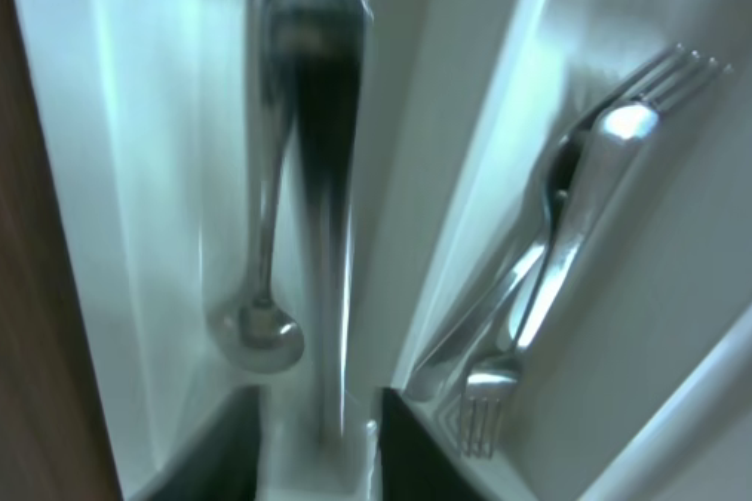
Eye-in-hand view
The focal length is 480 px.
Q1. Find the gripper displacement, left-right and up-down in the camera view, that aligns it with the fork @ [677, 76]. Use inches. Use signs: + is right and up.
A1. (+4.6, +2.1)

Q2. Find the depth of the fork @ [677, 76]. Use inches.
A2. 6.0

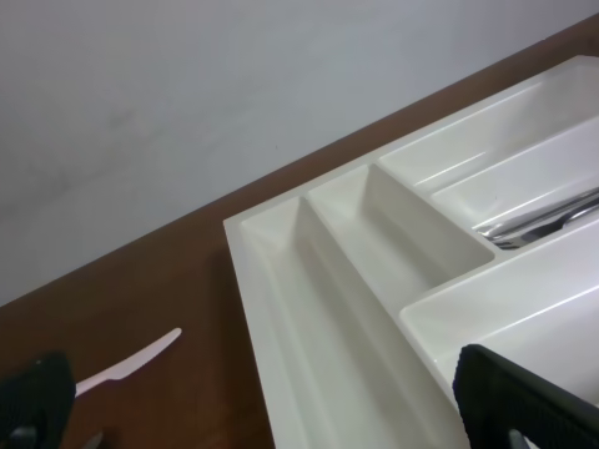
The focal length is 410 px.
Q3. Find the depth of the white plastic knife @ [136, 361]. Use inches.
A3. 15.4

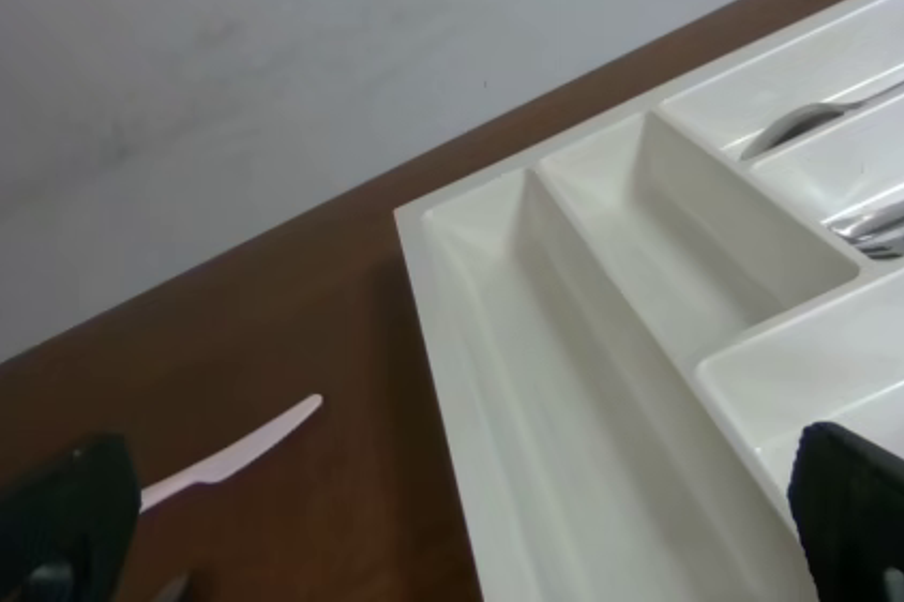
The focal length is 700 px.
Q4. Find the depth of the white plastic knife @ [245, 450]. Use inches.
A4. 15.4

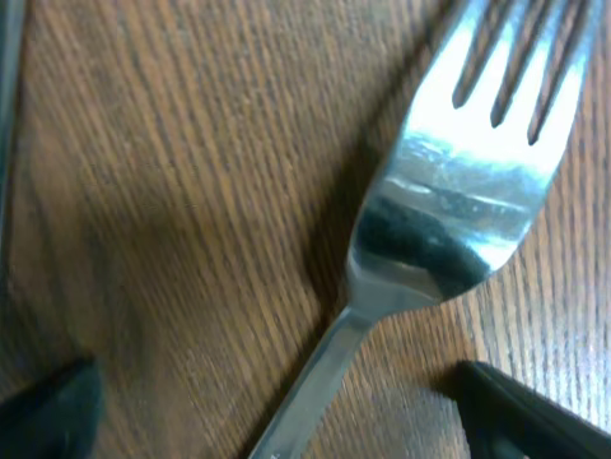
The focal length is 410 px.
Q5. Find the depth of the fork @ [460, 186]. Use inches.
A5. 2.5

